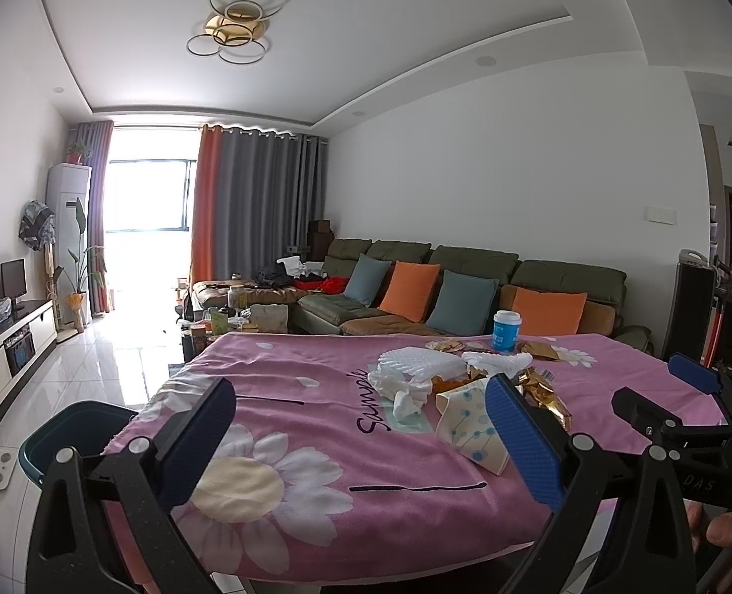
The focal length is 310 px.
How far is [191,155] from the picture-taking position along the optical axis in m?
3.278

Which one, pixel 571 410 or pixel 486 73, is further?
pixel 486 73

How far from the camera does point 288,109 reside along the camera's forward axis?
3.085 metres

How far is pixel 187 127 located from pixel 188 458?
428.8 cm

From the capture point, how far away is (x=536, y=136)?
1673 millimetres

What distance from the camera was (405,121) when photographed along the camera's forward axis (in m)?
2.768

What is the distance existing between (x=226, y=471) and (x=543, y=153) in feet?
7.322

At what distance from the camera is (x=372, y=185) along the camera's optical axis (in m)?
3.262

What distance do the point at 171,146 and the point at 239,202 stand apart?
127.4 centimetres

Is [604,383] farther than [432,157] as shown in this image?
No

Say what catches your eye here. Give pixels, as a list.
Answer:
- dark teal bin (75, 434)

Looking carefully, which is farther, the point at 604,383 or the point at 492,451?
the point at 604,383

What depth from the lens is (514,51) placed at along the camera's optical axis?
1.398m

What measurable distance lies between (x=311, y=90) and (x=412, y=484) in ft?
11.011

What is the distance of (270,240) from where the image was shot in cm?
386.1

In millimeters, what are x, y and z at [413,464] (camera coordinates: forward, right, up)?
(249, 44, -151)

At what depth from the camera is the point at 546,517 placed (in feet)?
0.539

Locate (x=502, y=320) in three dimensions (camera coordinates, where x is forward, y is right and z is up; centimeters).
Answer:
(55.9, 26.3, -4.5)
